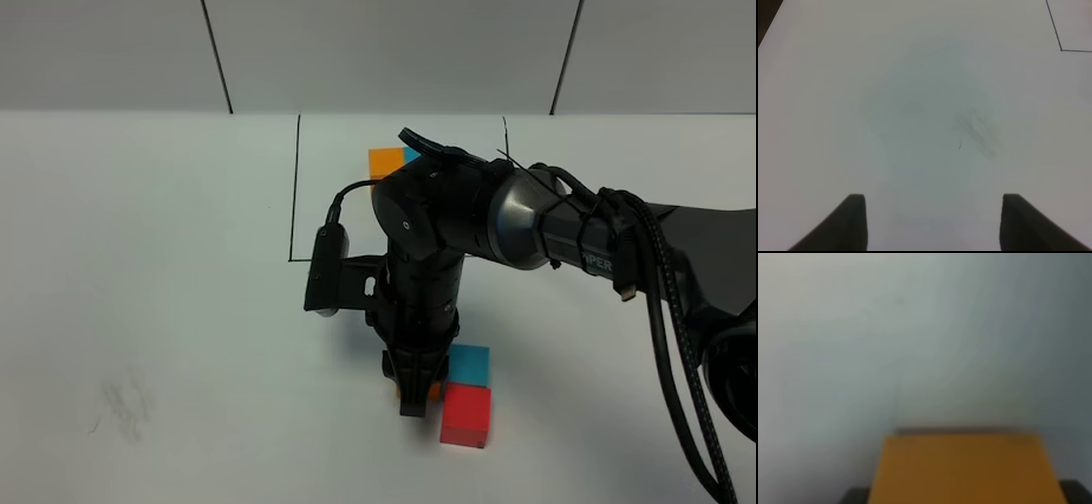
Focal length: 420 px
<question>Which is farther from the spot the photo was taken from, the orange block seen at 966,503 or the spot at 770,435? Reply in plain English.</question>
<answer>Probably the spot at 770,435.</answer>
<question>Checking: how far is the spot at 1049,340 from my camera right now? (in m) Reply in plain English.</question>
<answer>The camera is 0.125 m from the spot at 1049,340.</answer>
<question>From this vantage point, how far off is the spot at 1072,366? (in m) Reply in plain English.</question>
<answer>About 0.128 m from the camera.</answer>
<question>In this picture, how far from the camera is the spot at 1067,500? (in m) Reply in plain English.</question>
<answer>Approximately 0.103 m.</answer>
